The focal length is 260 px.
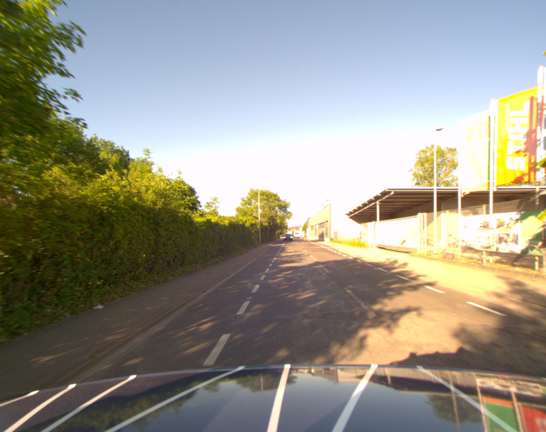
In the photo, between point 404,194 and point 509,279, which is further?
point 404,194

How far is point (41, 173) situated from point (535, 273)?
1539 centimetres

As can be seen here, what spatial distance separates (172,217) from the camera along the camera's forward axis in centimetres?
935

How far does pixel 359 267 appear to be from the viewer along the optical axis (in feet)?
42.0

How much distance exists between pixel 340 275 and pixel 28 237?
9.26 metres

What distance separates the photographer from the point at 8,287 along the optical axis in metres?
4.40

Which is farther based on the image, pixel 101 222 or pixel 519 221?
pixel 519 221

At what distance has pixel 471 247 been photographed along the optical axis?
10848 millimetres

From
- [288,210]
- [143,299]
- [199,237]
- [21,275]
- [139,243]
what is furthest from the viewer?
[288,210]

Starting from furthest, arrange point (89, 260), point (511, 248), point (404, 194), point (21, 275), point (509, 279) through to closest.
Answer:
point (404, 194), point (511, 248), point (509, 279), point (89, 260), point (21, 275)

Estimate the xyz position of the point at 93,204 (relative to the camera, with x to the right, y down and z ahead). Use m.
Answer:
(-4.15, -0.25, 6.32)

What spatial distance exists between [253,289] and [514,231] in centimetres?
946

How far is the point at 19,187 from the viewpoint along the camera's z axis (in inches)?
178

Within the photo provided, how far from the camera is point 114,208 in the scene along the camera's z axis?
6.63 m

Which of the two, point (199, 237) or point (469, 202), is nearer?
point (199, 237)

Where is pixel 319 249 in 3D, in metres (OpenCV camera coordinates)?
(4.93, 3.47, 26.05)

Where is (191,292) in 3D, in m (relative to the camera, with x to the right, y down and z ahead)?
(-2.39, 2.30, 7.67)

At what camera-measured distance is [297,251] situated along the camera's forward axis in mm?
23632

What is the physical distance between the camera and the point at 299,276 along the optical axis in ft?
33.4

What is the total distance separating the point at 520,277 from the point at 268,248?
23.1 metres

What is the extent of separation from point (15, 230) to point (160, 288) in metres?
4.57

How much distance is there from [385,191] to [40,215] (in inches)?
1012

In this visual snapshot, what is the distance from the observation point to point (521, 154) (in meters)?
9.60
